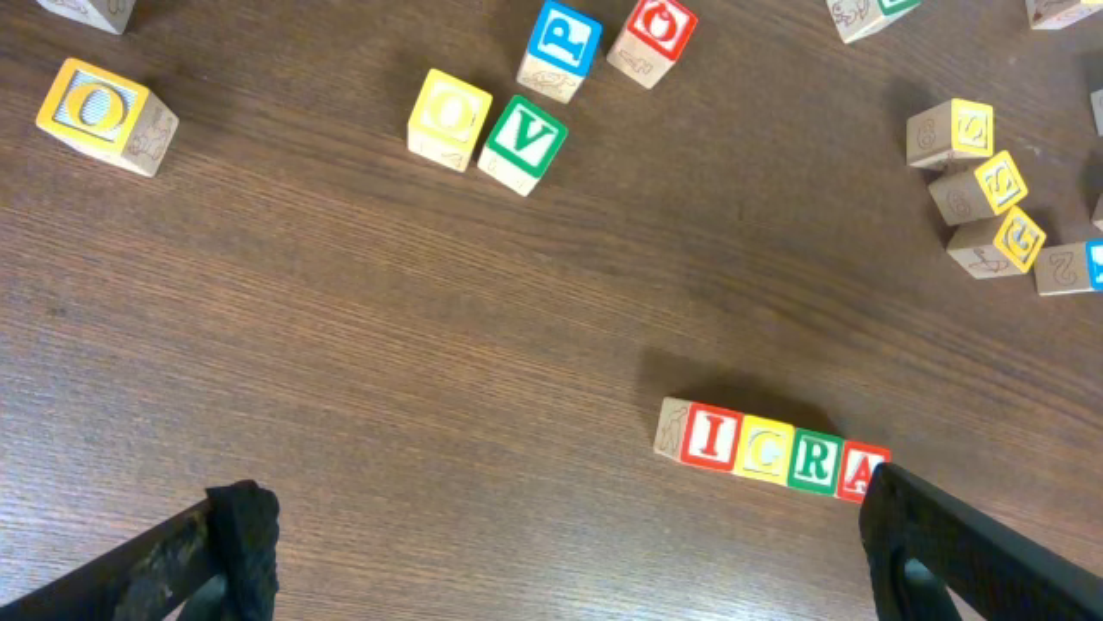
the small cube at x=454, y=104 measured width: 29 mm.
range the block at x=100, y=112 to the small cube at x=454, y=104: 137 mm.
